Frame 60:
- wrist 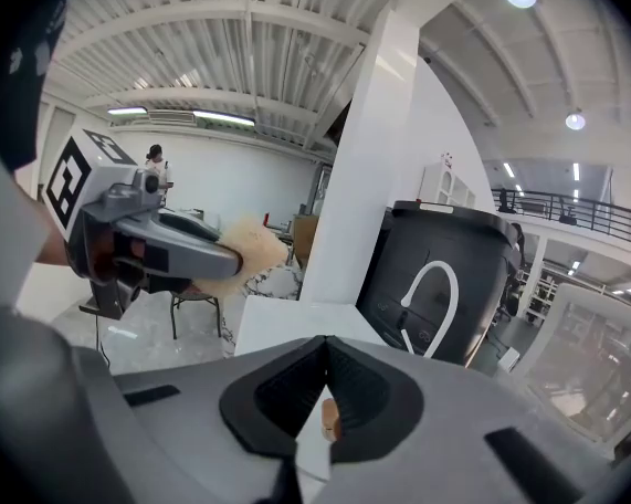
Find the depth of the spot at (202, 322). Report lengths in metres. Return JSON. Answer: {"value_m": 1.36}
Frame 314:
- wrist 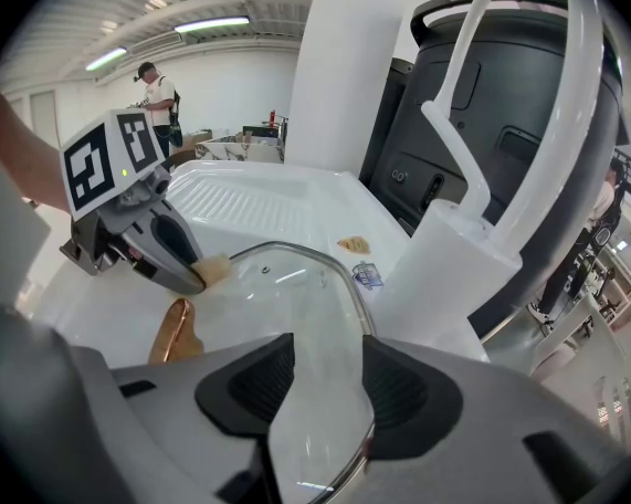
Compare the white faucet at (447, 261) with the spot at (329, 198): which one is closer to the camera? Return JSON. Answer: {"value": "white faucet at (447, 261)"}
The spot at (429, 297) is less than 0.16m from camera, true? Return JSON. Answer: {"value": true}
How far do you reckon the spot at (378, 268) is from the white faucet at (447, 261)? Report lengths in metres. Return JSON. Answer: {"value_m": 0.14}
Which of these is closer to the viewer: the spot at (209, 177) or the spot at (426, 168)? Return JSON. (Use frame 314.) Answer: {"value": "spot at (426, 168)"}
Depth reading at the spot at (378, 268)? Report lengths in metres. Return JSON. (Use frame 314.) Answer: {"value_m": 0.20}
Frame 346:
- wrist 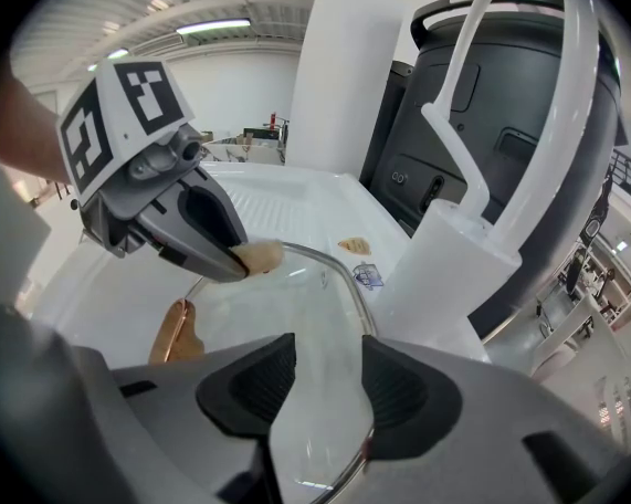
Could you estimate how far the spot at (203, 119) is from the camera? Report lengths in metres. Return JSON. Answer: {"value_m": 2.99}
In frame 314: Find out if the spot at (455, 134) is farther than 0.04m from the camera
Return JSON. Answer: {"value": true}
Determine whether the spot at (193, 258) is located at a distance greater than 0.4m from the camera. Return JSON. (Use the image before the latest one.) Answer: {"value": false}
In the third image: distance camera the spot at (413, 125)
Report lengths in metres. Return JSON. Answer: {"value_m": 0.33}
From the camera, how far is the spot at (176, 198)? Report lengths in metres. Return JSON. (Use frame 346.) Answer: {"value_m": 0.11}
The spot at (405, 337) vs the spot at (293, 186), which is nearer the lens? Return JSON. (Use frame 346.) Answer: {"value": "spot at (405, 337)"}
